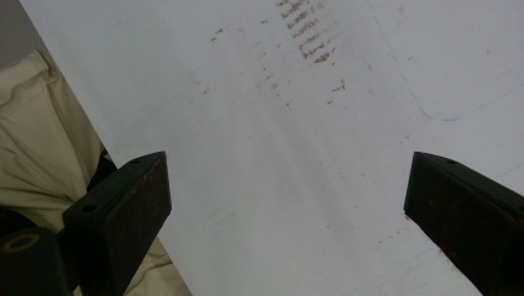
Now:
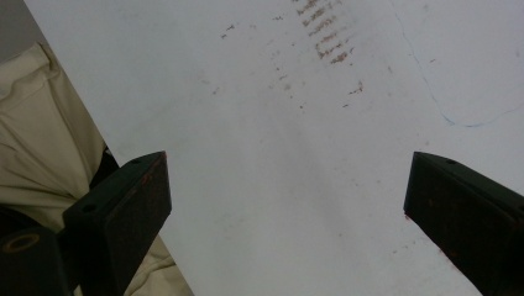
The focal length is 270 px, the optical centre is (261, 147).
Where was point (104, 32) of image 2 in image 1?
[100, 37]
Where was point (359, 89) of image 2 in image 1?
[341, 87]
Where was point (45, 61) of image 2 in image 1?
[44, 67]
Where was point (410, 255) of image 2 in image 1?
[396, 245]
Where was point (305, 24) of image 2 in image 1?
[290, 26]
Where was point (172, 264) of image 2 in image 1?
[168, 263]
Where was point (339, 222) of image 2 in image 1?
[326, 214]
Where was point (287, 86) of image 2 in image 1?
[274, 85]
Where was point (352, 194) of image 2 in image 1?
[338, 187]
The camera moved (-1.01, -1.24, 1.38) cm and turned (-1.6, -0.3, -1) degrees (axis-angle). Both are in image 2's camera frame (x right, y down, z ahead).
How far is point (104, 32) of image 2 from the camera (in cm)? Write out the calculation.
Same point in image 1: (100, 37)
Lens distortion: small
Corrected for the turn = (100, 37) rotated by (1.6, 0.3, 1) degrees = (102, 26)
Shift in y = 26 - 32 = -6 px, too small to triangulate
Depth by eye ≈ 27.8 cm
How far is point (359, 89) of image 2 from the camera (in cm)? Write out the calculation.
Same point in image 1: (341, 87)
Lens distortion: small
Corrected for the turn = (341, 87) rotated by (1.6, 0.3, 1) degrees = (344, 80)
Shift in x = 344 - 359 = -15 px
Pixels from centre = 344 - 261 = 83 px
Depth = (focal length · move right - pixels from centre · move ahead) / shift = (270 · (-1.01) - 83 · 1.38) / (-15) = (-272.7 - 114.54) / (-15) = -387.24 / (-15) = 25.8 cm
